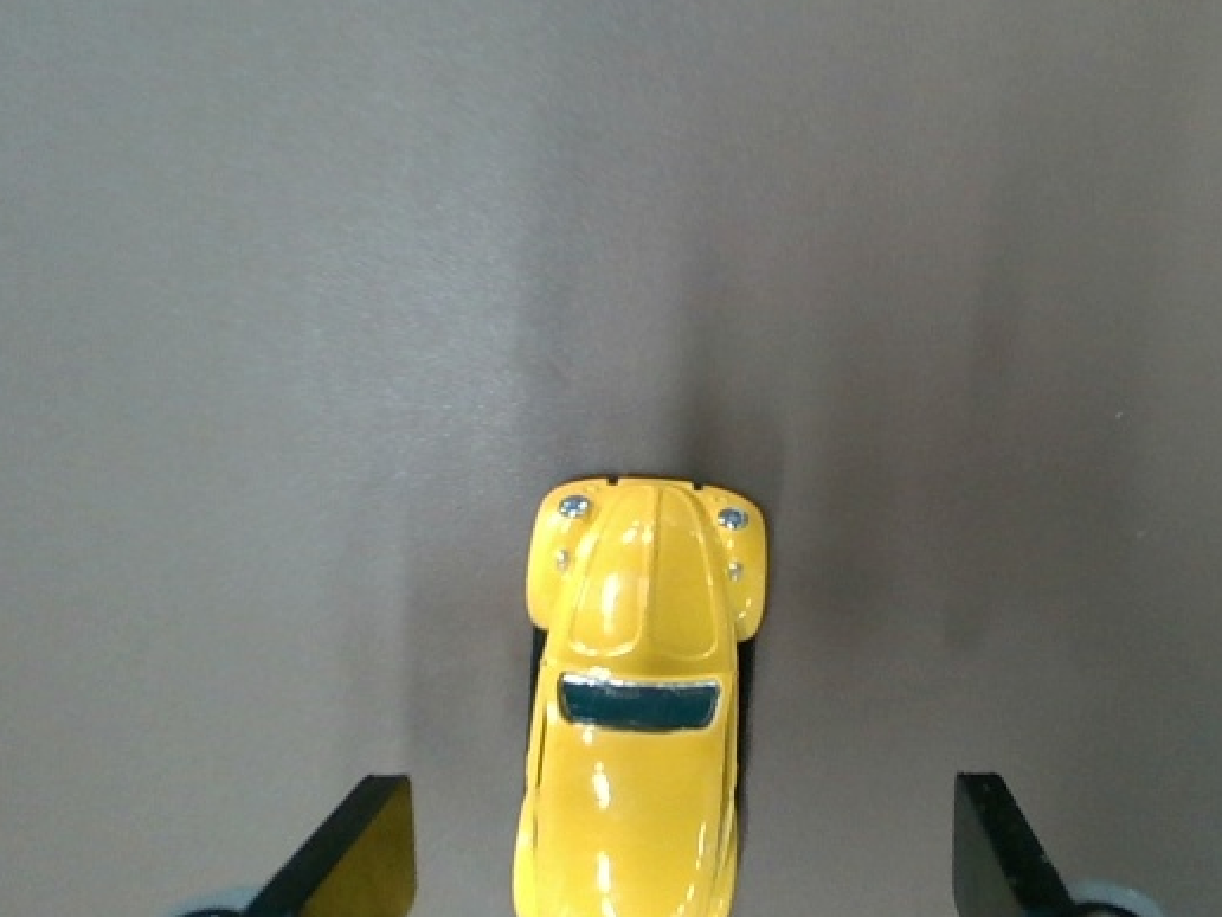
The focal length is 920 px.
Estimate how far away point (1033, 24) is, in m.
0.18
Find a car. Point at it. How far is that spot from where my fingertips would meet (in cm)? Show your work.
Where the fingertips would meet: at (686, 791), depth ≈ 16.4 cm
Car: at (645, 565), depth ≈ 16.6 cm
Forward = object depth − fingertip depth = 16.6 − 16.4 = 0.2 cm
Right of the fingertips ≈ -0.7 cm
Down from the fingertips ≈ -4.0 cm
Straight-line distance = √(forward² + right² + down²) = √(0.2² + (-0.7)² + (-4.0)²) = 4.1 cm
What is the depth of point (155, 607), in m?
0.18
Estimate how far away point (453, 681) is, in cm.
18.8
